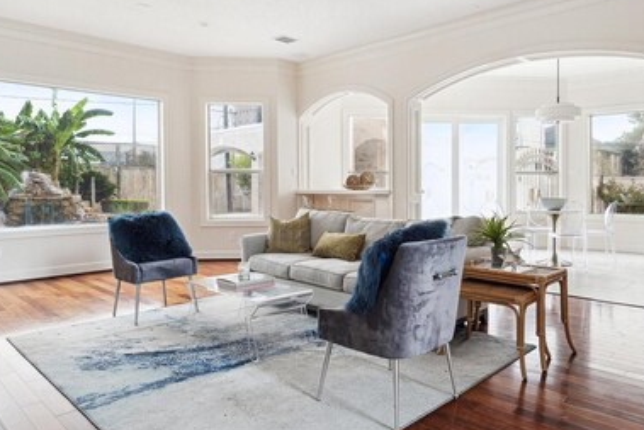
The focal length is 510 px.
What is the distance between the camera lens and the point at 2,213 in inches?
261

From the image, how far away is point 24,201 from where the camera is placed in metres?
6.79

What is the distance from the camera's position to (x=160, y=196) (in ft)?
25.2

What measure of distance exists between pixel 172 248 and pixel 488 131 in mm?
5888

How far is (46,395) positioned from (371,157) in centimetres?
631

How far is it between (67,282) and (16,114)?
7.06 feet

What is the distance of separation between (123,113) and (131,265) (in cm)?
357

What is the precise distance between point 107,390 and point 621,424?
9.18 feet

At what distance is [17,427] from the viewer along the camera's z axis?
2.77 m

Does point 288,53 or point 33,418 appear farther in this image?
point 288,53

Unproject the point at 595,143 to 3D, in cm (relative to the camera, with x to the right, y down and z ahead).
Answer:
(470, -123, 817)

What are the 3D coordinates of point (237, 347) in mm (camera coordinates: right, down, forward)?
(-587, 948, 3782)

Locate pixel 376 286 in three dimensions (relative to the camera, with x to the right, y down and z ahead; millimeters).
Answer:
(279, 351, 2509)

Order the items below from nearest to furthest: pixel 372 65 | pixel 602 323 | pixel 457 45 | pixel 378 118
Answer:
pixel 602 323
pixel 457 45
pixel 372 65
pixel 378 118

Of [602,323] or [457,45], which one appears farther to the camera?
[457,45]

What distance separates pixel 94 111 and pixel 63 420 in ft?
17.3

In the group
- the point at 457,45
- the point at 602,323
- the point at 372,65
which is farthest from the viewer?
the point at 372,65

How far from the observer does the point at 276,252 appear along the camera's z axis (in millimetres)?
5281

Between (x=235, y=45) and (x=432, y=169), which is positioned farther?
(x=432, y=169)

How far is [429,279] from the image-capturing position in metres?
2.50

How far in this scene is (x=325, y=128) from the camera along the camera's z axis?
27.9ft

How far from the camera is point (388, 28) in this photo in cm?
607

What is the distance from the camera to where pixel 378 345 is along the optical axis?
252 centimetres
